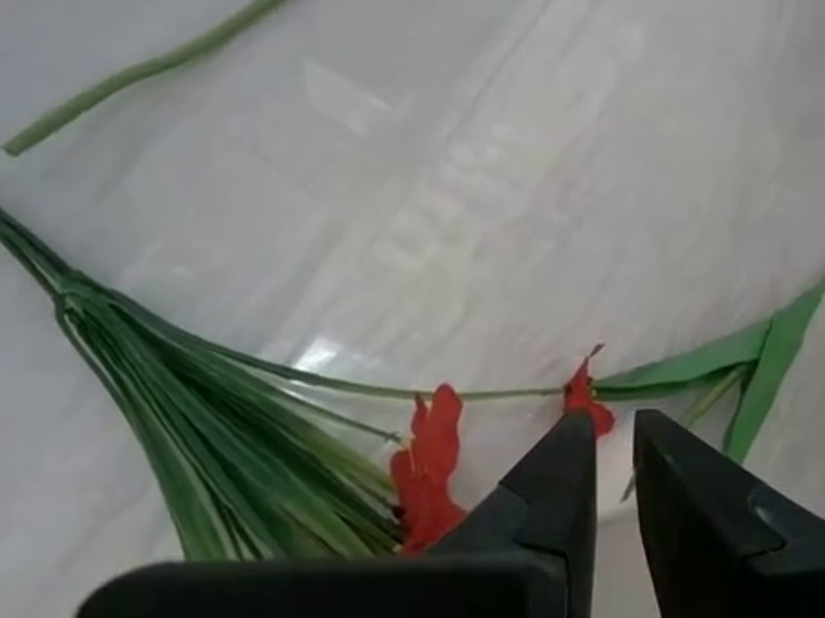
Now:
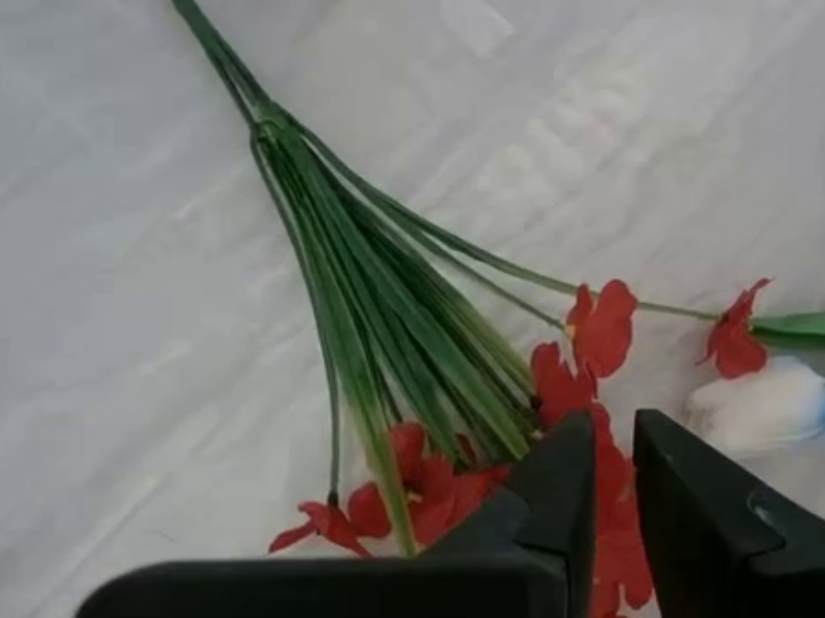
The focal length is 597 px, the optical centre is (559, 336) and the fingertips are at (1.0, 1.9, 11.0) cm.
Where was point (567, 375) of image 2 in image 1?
[418, 481]
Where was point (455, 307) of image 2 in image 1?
[301, 436]
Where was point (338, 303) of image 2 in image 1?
[174, 461]
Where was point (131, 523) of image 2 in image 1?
out of view
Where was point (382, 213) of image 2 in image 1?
[204, 360]
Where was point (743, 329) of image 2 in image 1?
[586, 396]
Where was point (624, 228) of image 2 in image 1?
[460, 324]
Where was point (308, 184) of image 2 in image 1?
[123, 347]
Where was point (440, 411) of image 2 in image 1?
[298, 547]
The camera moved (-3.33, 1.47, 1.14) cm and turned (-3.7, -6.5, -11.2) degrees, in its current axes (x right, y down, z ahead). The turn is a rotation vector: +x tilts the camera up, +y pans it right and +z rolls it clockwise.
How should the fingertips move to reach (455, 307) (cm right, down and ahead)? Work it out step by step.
In image 1: (301, 436)
Lens distortion: small
Without the rotation = (301, 436) rotated by (3.7, 6.5, 11.2) degrees = (369, 351)
Shift in x = 369 − 455 = -86 px
Pixels from centre = 369 − 559 = -190 px
Depth = (focal length × move right − pixels from centre × move ahead) / shift = (597 × (-3.33) − (-190) × 1.14) / (-86) = (-1988.01 − (-216.6)) / (-86) = -1771.41 / (-86) = 20.6 cm
Right of the camera = (x − centre x) × depth / focal length = (455 − 559) × 20.6 / 597 = -3.6 cm
Down from the camera = (y − centre y) × depth / focal length = (307 − 336) × 20.6 / 597 = -1.0 cm
From the fingertips = (right, down, depth) − fingertips = (-3.6, -1.0, 20.6) − (1.0, 1.9, 11.0) = (-4.6, -2.9, 9.6) cm
Between the fingers? no
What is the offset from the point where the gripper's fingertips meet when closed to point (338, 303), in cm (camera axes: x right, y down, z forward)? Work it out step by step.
In image 1: (174, 461)
Lens distortion: small
Without the rotation = (174, 461) rotated by (3.7, 6.5, 11.2) degrees = (254, 350)
Shift in x = 254 − 338 = -84 px
Pixels from centre = 254 − 559 = -305 px
Depth = (focal length × move right − pixels from centre × move ahead) / shift = (597 × (-3.33) − (-305) × 1.14) / (-84) = (-1988.01 − (-347.7)) / (-84) = -1640.31 / (-84) = 19.5 cm
Right of the camera = (x − centre x) × depth / focal length = (338 − 559) × 19.5 / 597 = -7.2 cm
Down from the camera = (y − centre y) × depth / focal length = (303 − 336) × 19.5 / 597 = -1.1 cm
From the fingertips = (right, down, depth) − fingertips = (-7.2, -1.1, 19.5) − (1.0, 1.9, 11.0) = (-8.2, -3.0, 8.5) cm
Between the fingers? no
